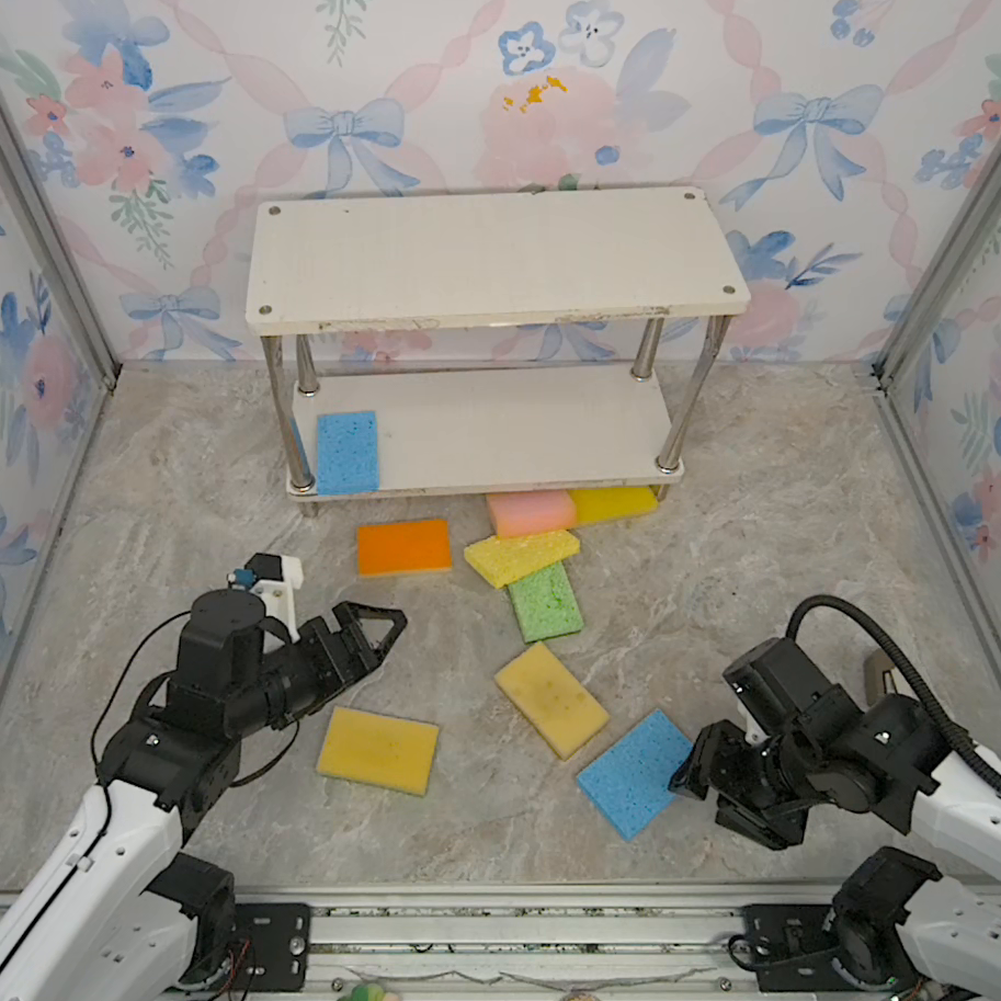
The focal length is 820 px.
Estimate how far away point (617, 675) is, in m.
0.929
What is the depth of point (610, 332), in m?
1.230
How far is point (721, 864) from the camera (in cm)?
80.7
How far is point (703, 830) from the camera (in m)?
0.823
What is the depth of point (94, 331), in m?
1.194
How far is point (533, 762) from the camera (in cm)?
86.9
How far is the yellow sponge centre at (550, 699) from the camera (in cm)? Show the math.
Opposite edges: (510, 658), (591, 740)
True size: about 12.1 cm
Size in pixels = sqrt((591 - 510)^2 + (740 - 658)^2) = 115 px
Depth = focal length * true size / size in pixels = 820 * 12.1 / 115 = 86.3 cm
